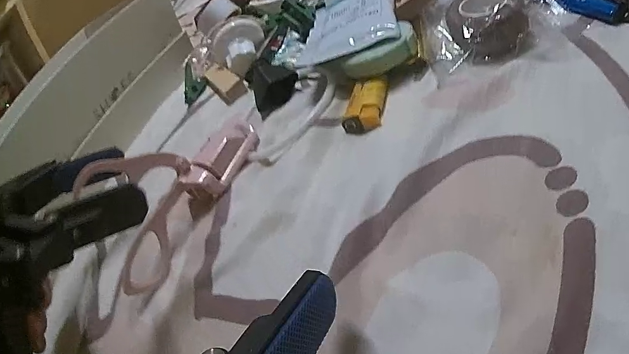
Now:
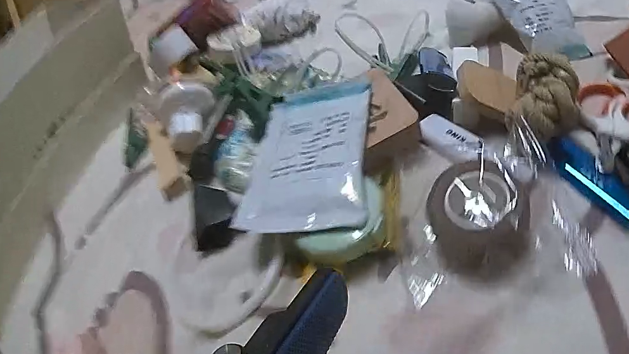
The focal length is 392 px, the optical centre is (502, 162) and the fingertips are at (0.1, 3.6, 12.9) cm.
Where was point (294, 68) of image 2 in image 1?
out of view
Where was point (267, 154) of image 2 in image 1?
[316, 31]
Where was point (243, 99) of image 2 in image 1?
[289, 20]
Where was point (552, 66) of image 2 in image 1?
out of view
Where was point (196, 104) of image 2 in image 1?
[248, 35]
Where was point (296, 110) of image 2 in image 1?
[335, 6]
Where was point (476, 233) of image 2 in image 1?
[483, 17]
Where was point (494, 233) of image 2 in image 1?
[497, 14]
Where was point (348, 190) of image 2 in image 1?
[384, 22]
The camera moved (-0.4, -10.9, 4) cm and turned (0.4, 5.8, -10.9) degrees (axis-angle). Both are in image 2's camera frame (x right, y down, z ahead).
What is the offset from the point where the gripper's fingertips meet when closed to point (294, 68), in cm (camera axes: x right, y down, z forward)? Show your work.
Match in image 1: out of view, so can't triangulate
Depth ≈ 24.5 cm
Right of the camera ≈ -14.9 cm
Down from the camera ≈ -6.7 cm
Offset = (right, down, depth) − fingertips = (-14.9, -6.7, 24.5) − (0.1, 3.6, 12.9) = (-15.0, -10.3, 11.6) cm
Between the fingers? no
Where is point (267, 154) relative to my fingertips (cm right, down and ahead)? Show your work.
Match in image 1: (316, 31)
Lens distortion: too large to triangulate
Depth ≈ 18.6 cm
Right of the camera ≈ -12.8 cm
Down from the camera ≈ -0.5 cm
Offset = (right, down, depth) − fingertips = (-12.8, -0.5, 18.6) − (0.1, 3.6, 12.9) = (-12.9, -4.1, 5.7) cm
Between the fingers? no
